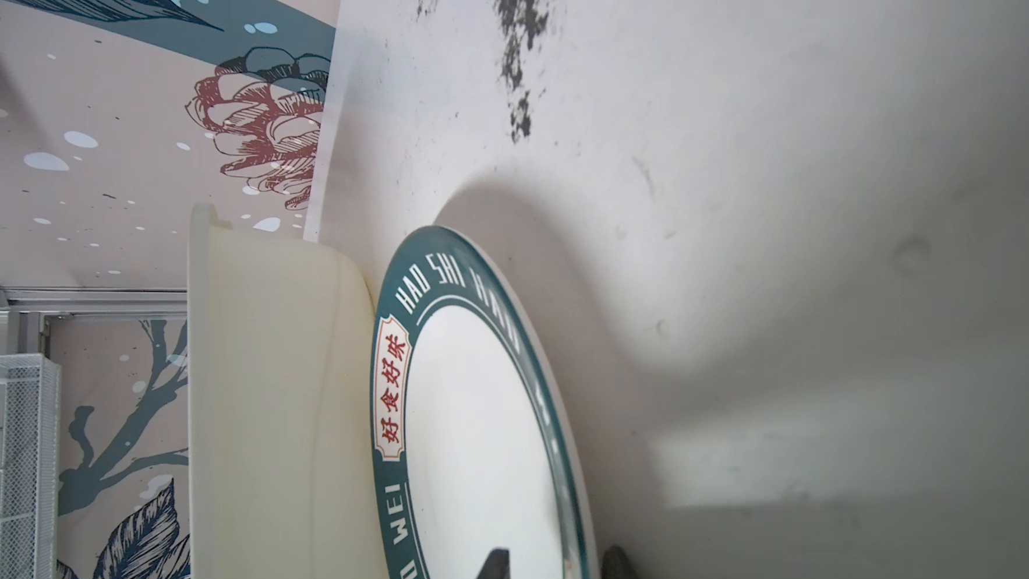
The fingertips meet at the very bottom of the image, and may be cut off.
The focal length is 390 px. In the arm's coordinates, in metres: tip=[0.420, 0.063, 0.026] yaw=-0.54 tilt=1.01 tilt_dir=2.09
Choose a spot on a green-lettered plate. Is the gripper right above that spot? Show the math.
Green-lettered plate: pixel (478, 434)
Spot straight below the gripper: (567, 560)
Gap right in the image ≈ -0.054 m
Gap up in the image ≈ 0.018 m
Image right, in the arm's axes = (cos(yaw), sin(yaw)) = (cos(-0.54), sin(-0.54)) = (0.858, -0.514)
Image up, in the arm's axes = (-sin(yaw), cos(yaw)) = (0.514, 0.858)
Move = gap right × image right + gap up × image up = -0.054 × (0.858, -0.514) + 0.018 × (0.514, 0.858) = (-0.037, 0.043) m
Goal = tip + move = (0.420, 0.063) + (-0.037, 0.043) = (0.383, 0.106) m
Distance to move = √((-0.037)² + 0.043²) = 0.057 m
Lined up (within 0.02 m)? 0.057 ≥ 0.02, so no
